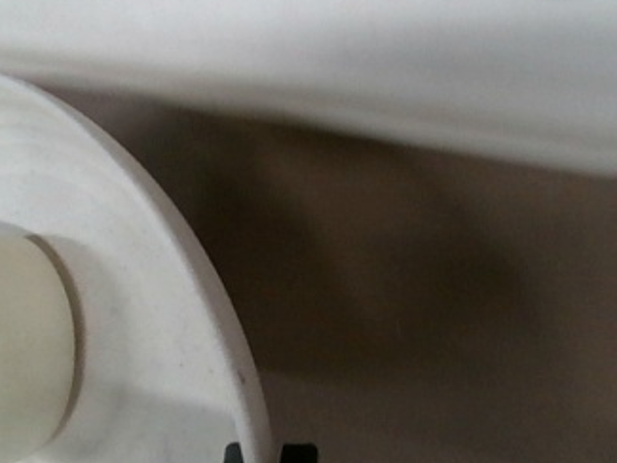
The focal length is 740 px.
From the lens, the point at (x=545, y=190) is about 17.1 cm away.
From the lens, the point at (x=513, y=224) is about 17.7 cm away.
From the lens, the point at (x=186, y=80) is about 21.4 cm away.
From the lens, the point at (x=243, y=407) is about 13.9 cm away.
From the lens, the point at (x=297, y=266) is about 21.3 cm away.
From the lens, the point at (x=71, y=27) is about 23.4 cm away.
